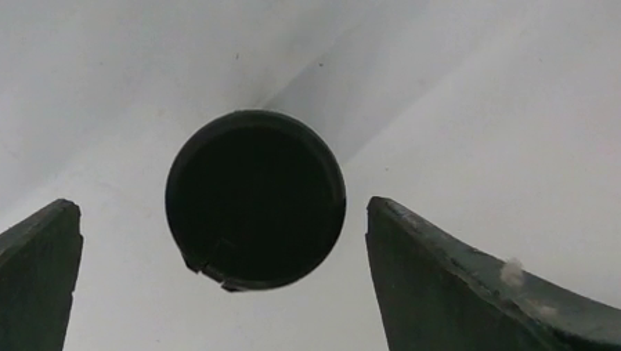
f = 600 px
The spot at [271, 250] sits 0.133 m from the camera.
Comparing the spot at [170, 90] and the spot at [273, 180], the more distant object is the spot at [170, 90].
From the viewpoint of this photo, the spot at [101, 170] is 0.231 m away.
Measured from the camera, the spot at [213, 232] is 0.132 m away.
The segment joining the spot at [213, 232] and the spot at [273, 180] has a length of 0.018 m.
